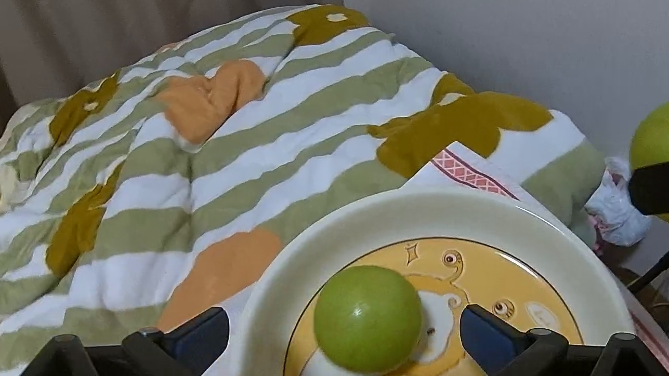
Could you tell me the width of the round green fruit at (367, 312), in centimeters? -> 5 centimeters.
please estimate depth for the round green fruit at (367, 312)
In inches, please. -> 7 inches.
